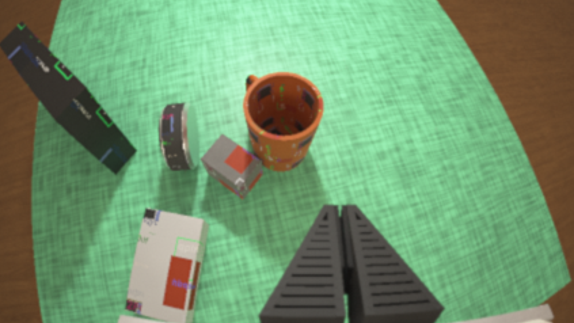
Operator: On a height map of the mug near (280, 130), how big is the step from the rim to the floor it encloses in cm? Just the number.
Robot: 10.2
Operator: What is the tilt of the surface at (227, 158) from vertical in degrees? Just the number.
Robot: 90
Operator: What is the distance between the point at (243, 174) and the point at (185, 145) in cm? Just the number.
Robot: 7.5
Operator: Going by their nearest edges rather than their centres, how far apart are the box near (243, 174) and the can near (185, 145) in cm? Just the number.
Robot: 1.0
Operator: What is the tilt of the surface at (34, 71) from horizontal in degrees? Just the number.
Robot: 0
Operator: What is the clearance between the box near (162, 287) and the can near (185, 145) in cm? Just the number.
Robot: 5.2
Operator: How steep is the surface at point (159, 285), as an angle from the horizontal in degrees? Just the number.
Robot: 0
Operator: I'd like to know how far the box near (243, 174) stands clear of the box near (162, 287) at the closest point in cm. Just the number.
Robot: 5.3
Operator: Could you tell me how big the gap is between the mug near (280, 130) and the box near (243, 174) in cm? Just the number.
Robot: 0.7
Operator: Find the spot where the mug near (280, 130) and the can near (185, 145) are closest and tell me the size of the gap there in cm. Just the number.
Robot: 6.9
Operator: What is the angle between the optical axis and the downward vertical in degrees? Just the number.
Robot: 22
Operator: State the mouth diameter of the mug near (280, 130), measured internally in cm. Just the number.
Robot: 7.8
